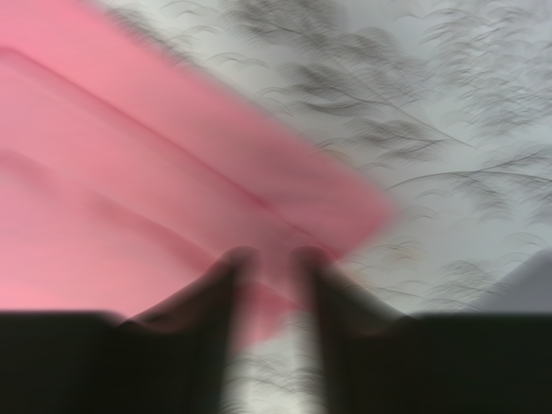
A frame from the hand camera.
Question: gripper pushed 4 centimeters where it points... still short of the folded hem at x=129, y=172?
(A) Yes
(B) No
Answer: (B) No

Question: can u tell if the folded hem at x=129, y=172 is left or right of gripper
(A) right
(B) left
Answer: (B) left

